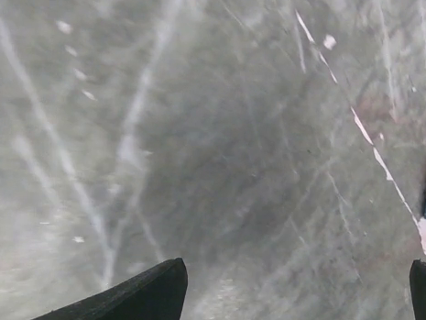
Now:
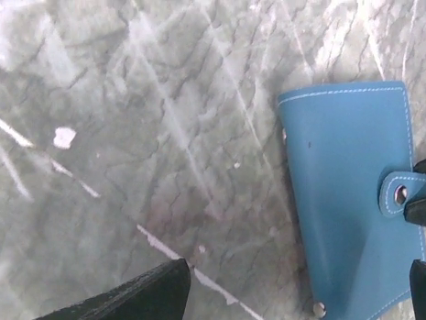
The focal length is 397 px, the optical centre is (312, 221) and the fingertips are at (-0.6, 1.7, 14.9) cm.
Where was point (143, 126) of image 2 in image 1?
[370, 48]
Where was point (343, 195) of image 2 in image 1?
out of view
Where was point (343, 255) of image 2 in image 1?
out of view
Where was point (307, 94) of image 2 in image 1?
out of view
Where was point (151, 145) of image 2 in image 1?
[371, 61]
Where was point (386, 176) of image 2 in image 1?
out of view
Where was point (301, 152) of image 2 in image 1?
out of view
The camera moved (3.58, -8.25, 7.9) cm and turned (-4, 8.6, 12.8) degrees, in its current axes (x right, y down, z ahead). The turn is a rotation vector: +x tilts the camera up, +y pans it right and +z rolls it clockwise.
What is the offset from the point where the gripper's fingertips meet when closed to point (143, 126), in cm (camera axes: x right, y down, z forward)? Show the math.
Same point in image 1: (370, 48)
Lens distortion: small
Without the rotation = (370, 48) rotated by (4, -8.6, -12.8) degrees = (267, 13)
Parallax in x = 267 - 143 = 124 px
Pixels from centre = 267 - 312 = -45 px
Depth = (focal length × move right - pixels from centre × move ahead) / parallax = (397 × 3.58 - (-45) × 7.9) / 124 = (1421.26 - (-355.5)) / 124 = 1776.76 / 124 = 14.3 cm
Right of the camera = (x - centre x) × depth / focal length = (143 - 312) × 14.3 / 397 = -6.1 cm
Down from the camera = (y - centre y) × depth / focal length = (126 - 221) × 14.3 / 397 = -3.4 cm
From the fingertips = (right, down, depth) - fingertips = (-6.1, -3.4, 14.3) - (-0.6, 1.7, 14.9) = (-5.5, -5.1, -0.6) cm
Would the fingertips close on that exact spot? no
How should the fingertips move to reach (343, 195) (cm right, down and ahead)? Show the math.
Same point in image 1: out of view, so can't triangulate
Depth ≈ 16.8 cm
Right of the camera = (x - centre x) × depth / focal length = (343 - 312) × 16.8 / 397 = 1.3 cm
Down from the camera = (y - centre y) × depth / focal length = (195 - 221) × 16.8 / 397 = -1.1 cm
From the fingertips = (right, down, depth) - fingertips = (1.3, -1.1, 16.8) - (-0.6, 1.7, 14.9) = (1.9, -2.8, 1.9) cm
Would the fingertips close on that exact spot? no
